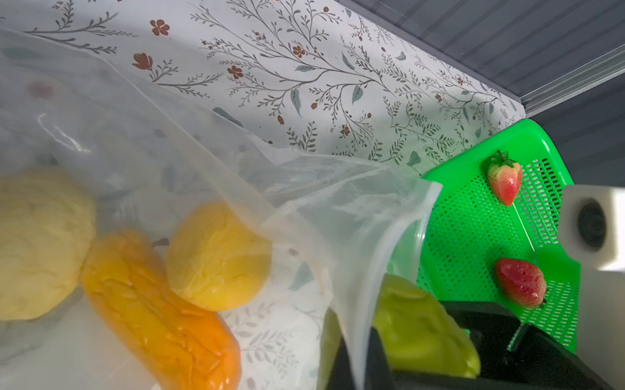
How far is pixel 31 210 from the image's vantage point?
205mm

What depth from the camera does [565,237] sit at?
0.144 m

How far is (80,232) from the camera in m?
0.216

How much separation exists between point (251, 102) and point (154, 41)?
98 millimetres

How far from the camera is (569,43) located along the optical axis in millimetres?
540

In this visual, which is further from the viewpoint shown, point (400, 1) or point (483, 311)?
point (400, 1)

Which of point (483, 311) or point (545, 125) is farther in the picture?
point (545, 125)

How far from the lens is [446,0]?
0.478 m

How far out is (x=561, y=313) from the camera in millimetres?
422

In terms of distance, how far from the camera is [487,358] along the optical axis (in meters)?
0.171

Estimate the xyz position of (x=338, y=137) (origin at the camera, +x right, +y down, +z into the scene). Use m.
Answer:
(0.033, -0.065, 0.386)

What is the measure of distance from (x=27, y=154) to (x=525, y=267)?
54.3cm

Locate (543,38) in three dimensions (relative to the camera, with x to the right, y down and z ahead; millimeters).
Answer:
(436, -276, 532)

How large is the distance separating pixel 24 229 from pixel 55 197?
0.022 metres

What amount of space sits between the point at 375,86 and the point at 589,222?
1.154 feet

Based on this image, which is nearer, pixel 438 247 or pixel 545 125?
pixel 438 247

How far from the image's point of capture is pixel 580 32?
1.680 feet
